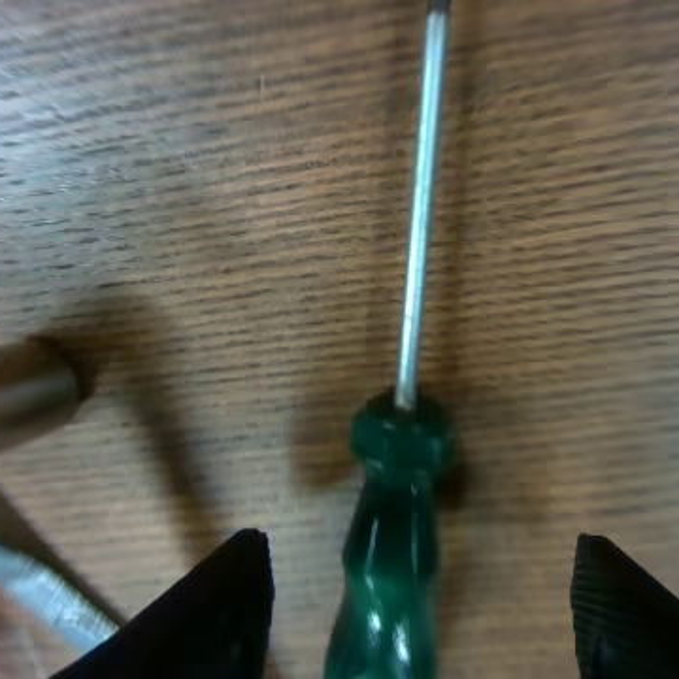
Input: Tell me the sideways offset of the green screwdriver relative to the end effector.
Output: That's 0.006 m to the left.
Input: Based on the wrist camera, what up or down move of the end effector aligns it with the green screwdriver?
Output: Should be 0.013 m down.
